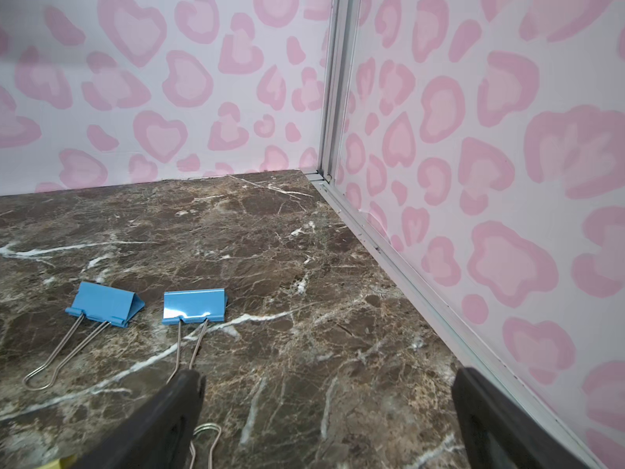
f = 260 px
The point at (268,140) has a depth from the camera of 0.519 m.
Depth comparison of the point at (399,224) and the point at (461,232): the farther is the point at (399,224).
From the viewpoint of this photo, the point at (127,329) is 0.232 m away.
